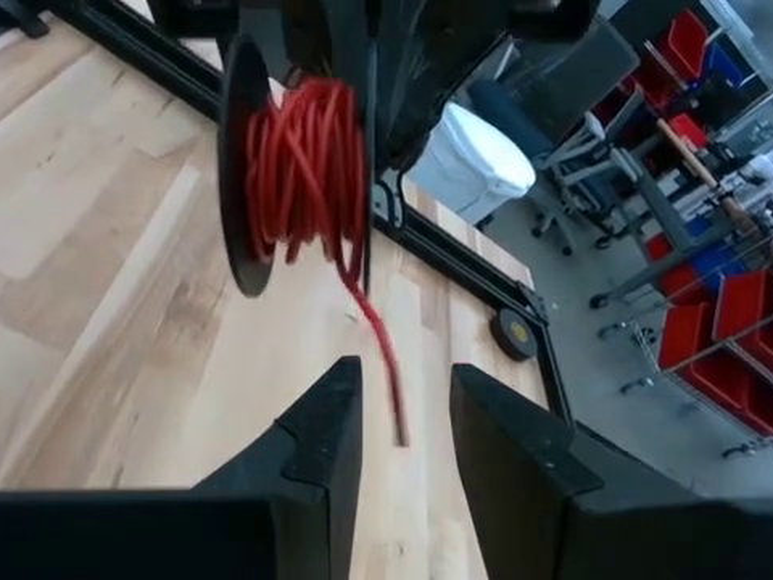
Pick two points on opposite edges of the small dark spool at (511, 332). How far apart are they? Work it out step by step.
True size ≈ 7.4 cm
Opposite edges: (498, 311), (529, 358)
Size in pixels = √((529 - 498)² + (358 - 311)²) = 56 px
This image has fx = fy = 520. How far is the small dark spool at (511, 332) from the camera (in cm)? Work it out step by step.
Distance from the camera = focal length × true size / size in pixels = 520 × 7.4 / 56 = 68.7 cm
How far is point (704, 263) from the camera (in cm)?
303.6
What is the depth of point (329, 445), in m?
0.068
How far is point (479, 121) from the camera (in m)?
1.870
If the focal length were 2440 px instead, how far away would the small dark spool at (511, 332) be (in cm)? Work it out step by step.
Distance from the camera = focal length × true size / size in pixels = 2440 × 7.4 / 56 = 322.4 cm
